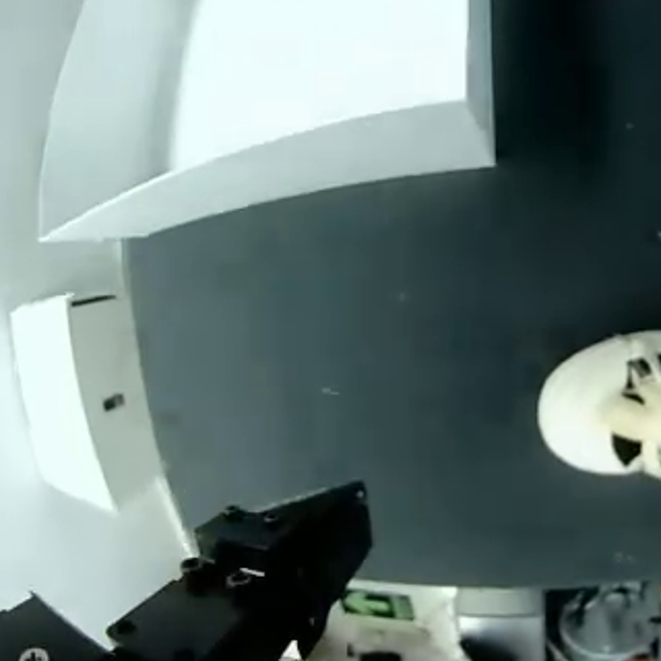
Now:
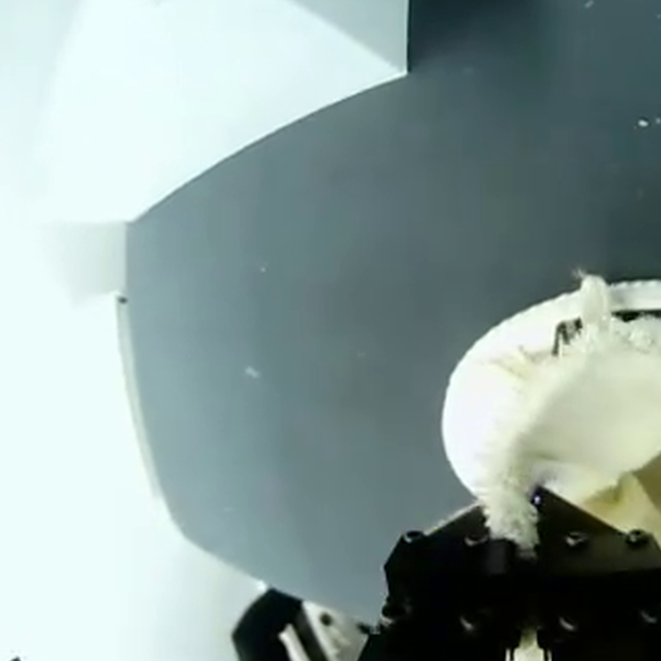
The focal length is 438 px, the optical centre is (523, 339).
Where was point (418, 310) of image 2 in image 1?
[508, 346]
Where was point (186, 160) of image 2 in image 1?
[257, 200]
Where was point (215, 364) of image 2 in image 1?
[280, 390]
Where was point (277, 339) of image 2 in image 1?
[365, 368]
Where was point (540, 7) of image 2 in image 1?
[602, 127]
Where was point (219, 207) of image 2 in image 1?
[284, 245]
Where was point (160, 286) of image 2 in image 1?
[192, 314]
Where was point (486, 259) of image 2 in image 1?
[562, 313]
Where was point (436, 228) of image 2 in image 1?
[525, 289]
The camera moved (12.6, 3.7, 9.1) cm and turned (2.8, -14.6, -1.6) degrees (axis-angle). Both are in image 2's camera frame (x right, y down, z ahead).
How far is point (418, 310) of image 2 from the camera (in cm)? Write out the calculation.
In image 1: (508, 346)
Lens distortion: small
Corrected for the turn = (508, 346) rotated by (-2.8, 14.6, 1.6) degrees = (621, 369)
Shift in x = 621 - 418 = 203 px
Pixels from centre = 621 - 523 = 98 px
Depth = (focal length * move right - pixels from centre * move ahead) / shift = (438 * 12.6 - 98 * 9.1) / 203 = (5518.8 - 891.8) / 203 = 4627 / 203 = 22.8 cm
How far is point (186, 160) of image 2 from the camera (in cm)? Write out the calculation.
In image 1: (257, 200)
Lens distortion: too large to triangulate
Depth ~ 23.1 cm
